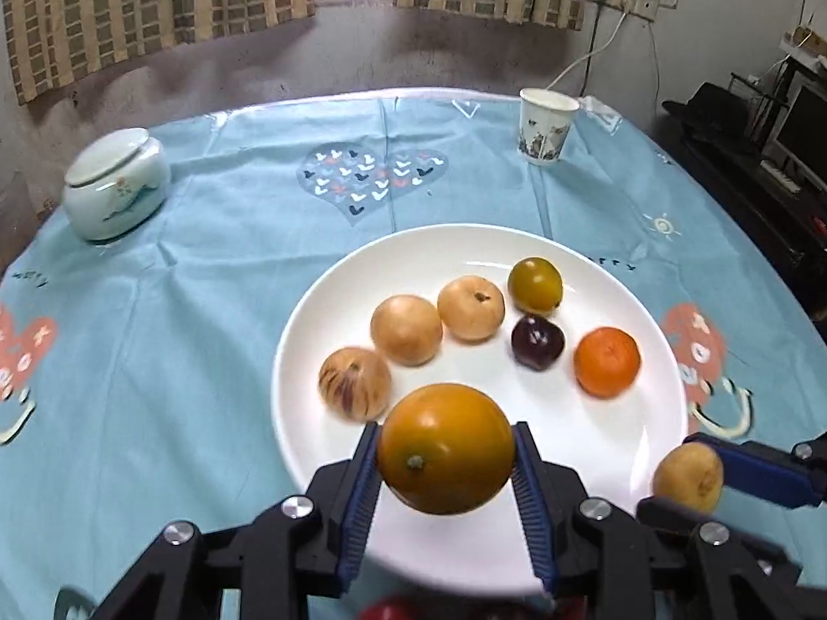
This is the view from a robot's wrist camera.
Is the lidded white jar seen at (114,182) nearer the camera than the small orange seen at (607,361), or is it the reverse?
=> small orange
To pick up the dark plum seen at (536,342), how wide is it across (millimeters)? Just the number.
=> 35
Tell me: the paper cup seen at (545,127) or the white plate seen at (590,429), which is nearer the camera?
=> white plate
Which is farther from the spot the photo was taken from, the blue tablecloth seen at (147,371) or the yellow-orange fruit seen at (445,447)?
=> blue tablecloth
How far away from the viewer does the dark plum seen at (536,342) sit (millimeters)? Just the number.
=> 253
